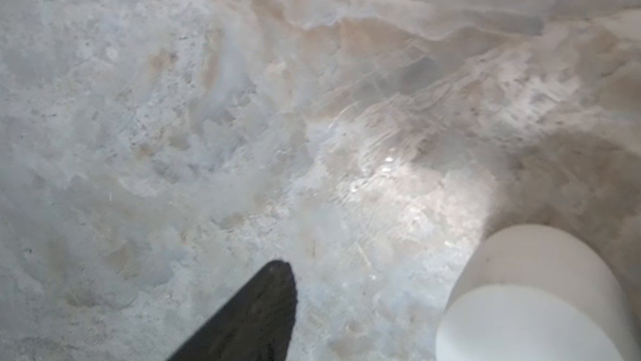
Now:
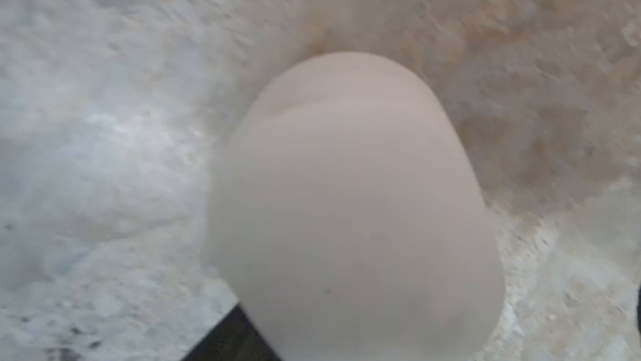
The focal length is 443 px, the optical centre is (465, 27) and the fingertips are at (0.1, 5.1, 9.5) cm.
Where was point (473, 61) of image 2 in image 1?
[401, 262]
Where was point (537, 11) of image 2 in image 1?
[436, 227]
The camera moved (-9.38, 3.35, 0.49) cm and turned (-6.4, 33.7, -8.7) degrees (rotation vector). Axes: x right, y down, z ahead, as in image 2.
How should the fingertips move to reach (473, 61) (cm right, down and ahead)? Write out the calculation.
Same point in image 1: (401, 262)
Lens distortion: small
With the camera's turn undone = (401, 262) rotated by (6.4, -33.7, 8.7) degrees = (36, 230)
Shift in x = 36 - 473 = -437 px
Pixels from centre = 36 - 465 = -429 px
Depth = (focal length · move right - pixels from centre · move ahead) / shift = (443 · (-9.38) - (-429) · 0.49) / (-437) = (-4155.34 - (-210.21)) / (-437) = -3945.13 / (-437) = 9.0 cm
Right of the camera = (x - centre x) · depth / focal length = (473 - 465) · 9.0 / 443 = 0.2 cm
Down from the camera = (y - centre y) · depth / focal length = (61 - 27) · 9.0 / 443 = 0.7 cm
From the fingertips = (right, down, depth) - fingertips = (0.2, 0.7, 9.0) - (0.1, 5.1, 9.5) = (0.1, -4.4, -0.5) cm
Is that point where the fingertips would close? no
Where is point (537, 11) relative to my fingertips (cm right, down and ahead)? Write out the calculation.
Same point in image 1: (436, 227)
Lens distortion: small
With the camera's turn undone = (436, 227) rotated by (6.4, -33.7, 8.7) degrees = (99, 183)
Shift in x = 99 - 537 = -438 px
Pixels from centre = 99 - 465 = -366 px
Depth = (focal length · move right - pixels from centre · move ahead) / shift = (443 · (-9.38) - (-366) · 0.49) / (-438) = (-4155.34 - (-179.34)) / (-438) = -3976 / (-438) = 9.1 cm
Right of the camera = (x - centre x) · depth / focal length = (537 - 465) · 9.1 / 443 = 1.5 cm
Down from the camera = (y - centre y) · depth / focal length = (11 - 27) · 9.1 / 443 = -0.3 cm
From the fingertips = (right, down, depth) - fingertips = (1.5, -0.3, 9.1) - (0.1, 5.1, 9.5) = (1.4, -5.4, -0.4) cm
Is that point where the fingertips would close? no
